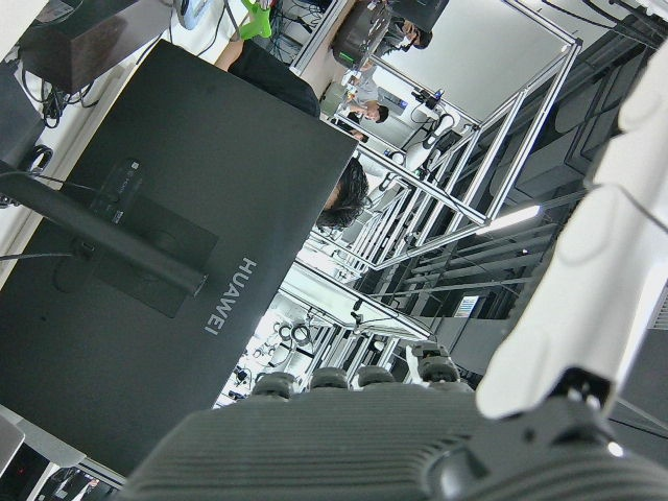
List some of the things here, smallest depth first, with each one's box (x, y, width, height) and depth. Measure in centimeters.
- black rectangular box: [20, 0, 152, 94], 55.3 cm
- black computer monitor: [0, 42, 356, 432], 64.1 cm
- green plastic object: [239, 0, 32, 40], 107.9 cm

